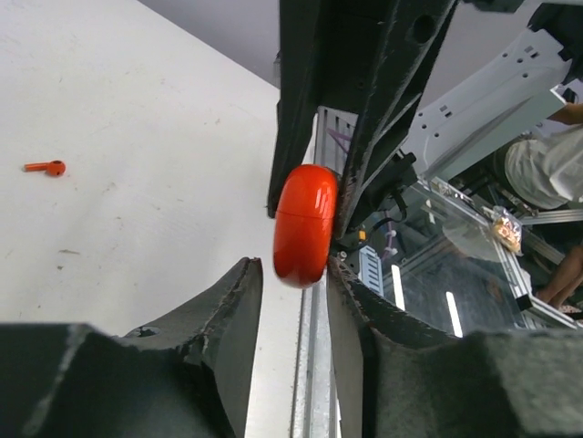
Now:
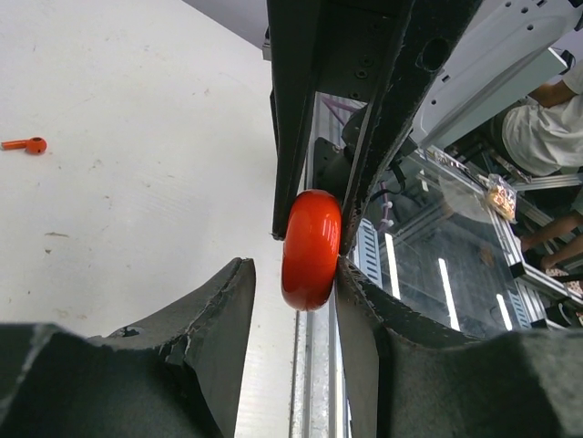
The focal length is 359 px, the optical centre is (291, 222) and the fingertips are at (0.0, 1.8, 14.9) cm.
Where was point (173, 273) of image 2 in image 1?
[179, 293]
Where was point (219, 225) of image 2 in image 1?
[226, 249]
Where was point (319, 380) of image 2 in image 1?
[319, 406]
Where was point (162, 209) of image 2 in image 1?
[171, 231]
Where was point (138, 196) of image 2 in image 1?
[148, 218]
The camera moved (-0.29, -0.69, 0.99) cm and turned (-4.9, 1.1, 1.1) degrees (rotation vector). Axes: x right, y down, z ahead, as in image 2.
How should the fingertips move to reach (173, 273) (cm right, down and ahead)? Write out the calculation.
Same point in image 1: (179, 293)
Lens distortion: small
Without the rotation = (179, 293) rotated by (4.9, -1.1, -1.1) degrees = (174, 264)
Disparity in y = 264 - 273 = -9 px, too small to triangulate
Depth ≈ 32.9 cm
Right of the camera = (x - centre x) · depth / focal length = (173 - 291) · 32.9 / 359 = -10.8 cm
Down from the camera = (y - centre y) · depth / focal length = (273 - 222) · 32.9 / 359 = 4.7 cm
Offset = (right, down, depth) - fingertips = (-10.8, 4.7, 32.9) - (0.0, 1.8, 14.9) = (-10.8, 2.9, 18.0) cm
Between the fingers? no
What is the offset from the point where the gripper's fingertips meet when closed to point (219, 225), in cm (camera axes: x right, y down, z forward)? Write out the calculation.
Same point in image 1: (226, 249)
Lens distortion: small
Without the rotation = (226, 249) rotated by (4.9, -1.1, -1.1) degrees = (219, 220)
Disparity in y = 220 - 225 = -5 px, too small to triangulate
Depth ≈ 38.7 cm
Right of the camera = (x - centre x) · depth / focal length = (219 - 291) · 38.7 / 359 = -7.8 cm
Down from the camera = (y - centre y) · depth / focal length = (225 - 222) · 38.7 / 359 = 0.3 cm
Offset = (right, down, depth) - fingertips = (-7.8, 0.3, 38.7) - (0.0, 1.8, 14.9) = (-7.8, -1.5, 23.8) cm
Between the fingers? no
